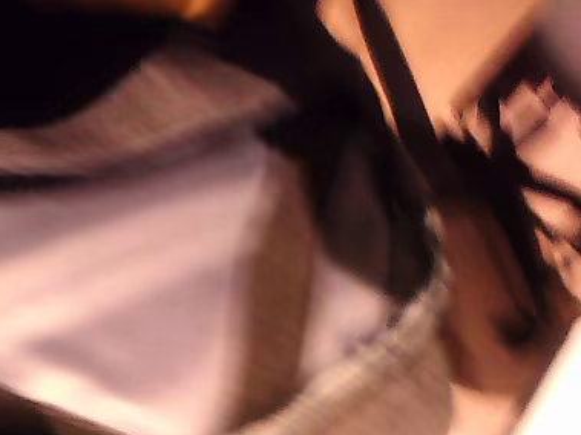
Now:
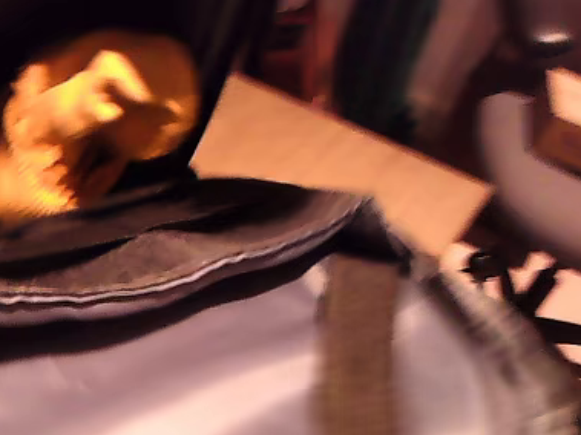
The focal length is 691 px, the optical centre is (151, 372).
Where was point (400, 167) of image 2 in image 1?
out of view
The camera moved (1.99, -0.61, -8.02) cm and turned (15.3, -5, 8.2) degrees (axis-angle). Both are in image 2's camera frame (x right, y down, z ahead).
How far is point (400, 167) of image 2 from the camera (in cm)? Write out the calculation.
Same point in image 1: out of view, so can't triangulate
Depth by eye ≈ 67.7 cm
